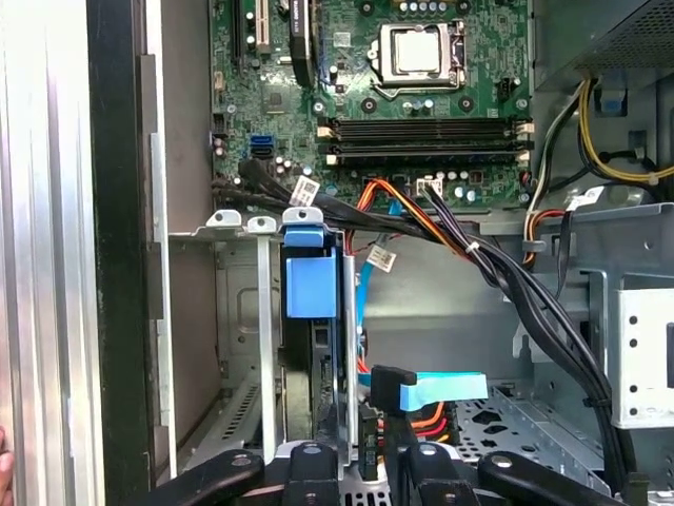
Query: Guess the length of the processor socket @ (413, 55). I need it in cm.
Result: 7.4cm.
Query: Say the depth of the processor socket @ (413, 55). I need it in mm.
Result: 313mm.
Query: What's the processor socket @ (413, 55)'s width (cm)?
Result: 4.8cm.
